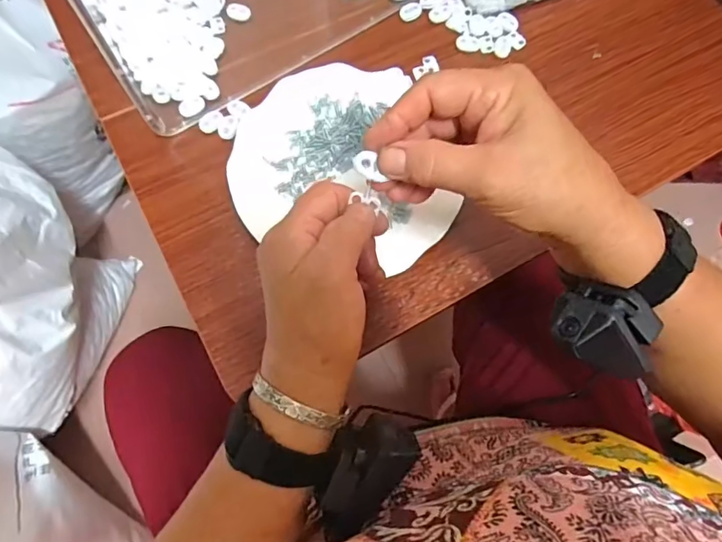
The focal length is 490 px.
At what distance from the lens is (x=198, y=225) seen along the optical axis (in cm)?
39.0

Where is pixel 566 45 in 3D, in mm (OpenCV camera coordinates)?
(192, -210, 454)

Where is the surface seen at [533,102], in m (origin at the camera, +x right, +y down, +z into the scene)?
(0.080, -0.078, 0.227)

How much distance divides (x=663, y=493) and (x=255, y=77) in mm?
414

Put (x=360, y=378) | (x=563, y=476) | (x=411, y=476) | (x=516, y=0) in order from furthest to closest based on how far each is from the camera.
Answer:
(x=360, y=378)
(x=516, y=0)
(x=411, y=476)
(x=563, y=476)

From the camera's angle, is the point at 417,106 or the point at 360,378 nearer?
the point at 417,106

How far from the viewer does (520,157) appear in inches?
8.91

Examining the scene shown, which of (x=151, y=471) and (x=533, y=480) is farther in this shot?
(x=151, y=471)

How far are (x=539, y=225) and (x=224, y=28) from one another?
1.176 ft

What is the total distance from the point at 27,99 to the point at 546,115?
673mm

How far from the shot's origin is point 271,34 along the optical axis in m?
0.45

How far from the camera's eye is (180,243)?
1.257 ft

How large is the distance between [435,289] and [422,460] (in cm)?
13.0

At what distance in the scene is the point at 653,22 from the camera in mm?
466

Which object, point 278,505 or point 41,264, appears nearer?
point 278,505

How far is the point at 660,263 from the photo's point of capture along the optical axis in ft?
0.81

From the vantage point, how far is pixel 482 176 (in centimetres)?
23.2

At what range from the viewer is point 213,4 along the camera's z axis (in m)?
0.45

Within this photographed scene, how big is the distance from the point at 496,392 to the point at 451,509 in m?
0.28

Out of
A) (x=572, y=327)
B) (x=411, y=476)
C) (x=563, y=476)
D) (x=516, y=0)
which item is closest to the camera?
(x=563, y=476)

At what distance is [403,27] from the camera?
1.506ft

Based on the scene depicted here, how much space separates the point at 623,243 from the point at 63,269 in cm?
66.5

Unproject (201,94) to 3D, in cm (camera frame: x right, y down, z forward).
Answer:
(-13.6, -15.1, 41.5)
